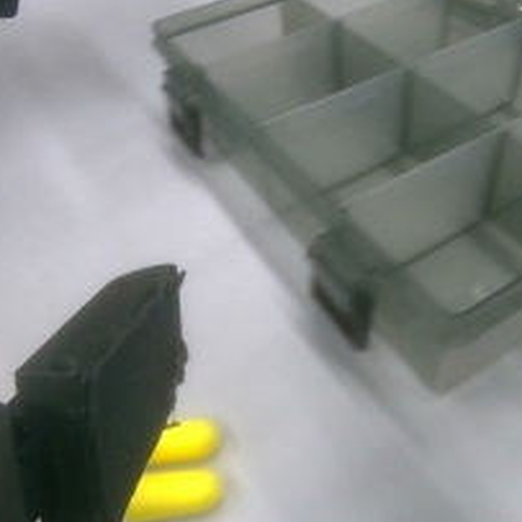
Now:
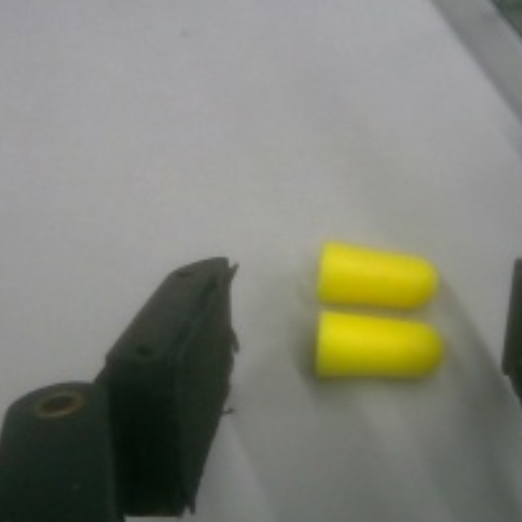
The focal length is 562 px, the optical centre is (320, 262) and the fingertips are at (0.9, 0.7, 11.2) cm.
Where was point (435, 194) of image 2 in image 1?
[227, 364]
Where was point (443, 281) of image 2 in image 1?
[231, 431]
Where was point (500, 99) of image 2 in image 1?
[278, 282]
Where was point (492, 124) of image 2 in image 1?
[271, 303]
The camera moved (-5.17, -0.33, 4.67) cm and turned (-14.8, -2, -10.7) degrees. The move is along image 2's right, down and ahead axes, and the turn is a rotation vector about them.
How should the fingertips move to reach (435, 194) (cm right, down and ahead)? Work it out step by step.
Match in image 1: (227, 364)
Lens distortion: small
Corrected for the turn = (227, 364) rotated by (14.8, 2, 10.7) degrees = (244, 201)
Parallax in x = 244 - 435 = -191 px
Pixels from centre = 244 - 320 = -76 px
Depth = (focal length × move right - pixels from centre × move ahead) / parallax = (562 × (-5.17) - (-76) × 4.67) / (-191) = (-2905.54 - (-354.92)) / (-191) = -2550.62 / (-191) = 13.4 cm
Right of the camera = (x - centre x) × depth / focal length = (435 - 320) × 13.4 / 562 = 2.7 cm
Down from the camera = (y - centre y) × depth / focal length = (194 - 262) × 13.4 / 562 = -1.6 cm
Offset = (right, down, depth) - fingertips = (2.7, -1.6, 13.4) - (0.9, 0.7, 11.2) = (1.8, -2.3, 2.2) cm
Would closing now pinch that exact spot? no
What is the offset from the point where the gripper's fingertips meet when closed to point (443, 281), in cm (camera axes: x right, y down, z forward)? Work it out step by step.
Match in image 1: (231, 431)
Lens distortion: small
Corrected for the turn = (231, 431) rotated by (14.8, 2, 10.7) degrees = (239, 265)
Parallax in x = 239 - 443 = -204 px
Pixels from centre = 239 - 320 = -81 px
Depth = (focal length × move right - pixels from centre × move ahead) / parallax = (562 × (-5.17) - (-81) × 4.67) / (-204) = (-2905.54 - (-378.27)) / (-204) = -2527.27 / (-204) = 12.4 cm
Right of the camera = (x - centre x) × depth / focal length = (443 - 320) × 12.4 / 562 = 2.7 cm
Down from the camera = (y - centre y) × depth / focal length = (281 - 262) × 12.4 / 562 = 0.4 cm
Offset = (right, down, depth) - fingertips = (2.7, 0.4, 12.4) - (0.9, 0.7, 11.2) = (1.8, -0.3, 1.2) cm
Would closing now pinch that exact spot? maybe
